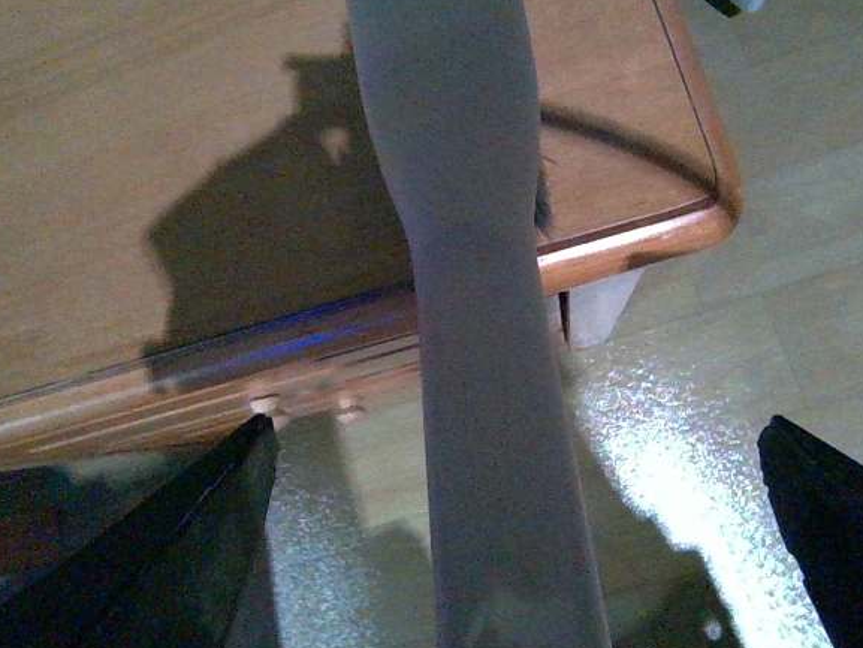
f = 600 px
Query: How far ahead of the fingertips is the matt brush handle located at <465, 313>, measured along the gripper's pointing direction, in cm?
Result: Approx. 1.2 cm.
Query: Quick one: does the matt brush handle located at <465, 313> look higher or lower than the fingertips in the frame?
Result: The matt brush handle located at <465, 313> is higher in the frame.
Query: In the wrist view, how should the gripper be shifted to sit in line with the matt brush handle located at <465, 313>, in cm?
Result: Shift it 0.8 cm left and 1.7 cm up.
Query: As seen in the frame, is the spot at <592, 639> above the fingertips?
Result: No.
